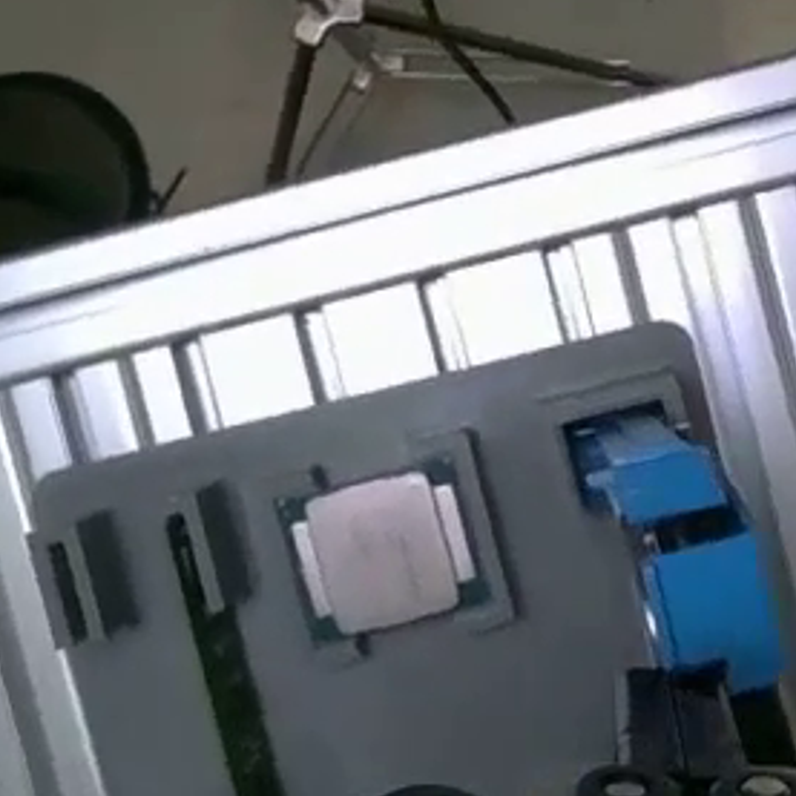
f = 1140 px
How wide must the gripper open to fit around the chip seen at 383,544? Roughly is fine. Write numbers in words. Five centimetres
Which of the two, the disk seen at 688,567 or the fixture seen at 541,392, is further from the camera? The fixture
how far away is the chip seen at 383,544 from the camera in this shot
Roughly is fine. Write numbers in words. Thirty-three centimetres
